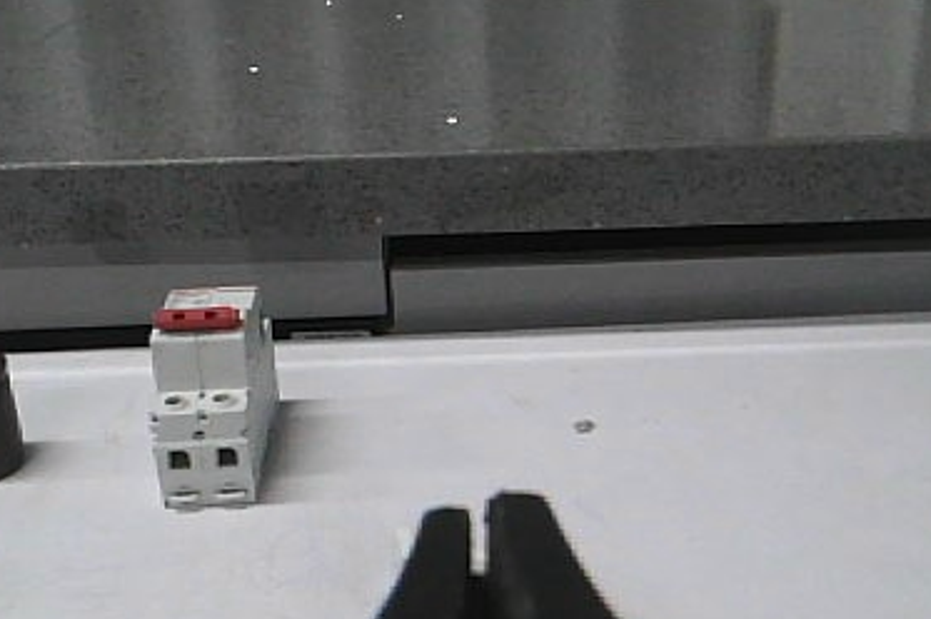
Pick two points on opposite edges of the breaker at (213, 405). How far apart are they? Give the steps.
Real size: about 8.3 cm
Edge pixels: (213, 288), (213, 505)
Size in the image = 505 - 288 = 217 px
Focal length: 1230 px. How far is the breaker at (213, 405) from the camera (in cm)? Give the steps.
Depth = focal length * real size / size in the image = 1230 * 8.3 / 217 = 47.0 cm
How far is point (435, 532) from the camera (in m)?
0.103
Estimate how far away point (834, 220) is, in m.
0.567
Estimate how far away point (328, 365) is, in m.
0.571
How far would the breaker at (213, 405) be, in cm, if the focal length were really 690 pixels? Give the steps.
Depth = focal length * real size / size in the image = 690 * 8.3 / 217 = 26.4 cm
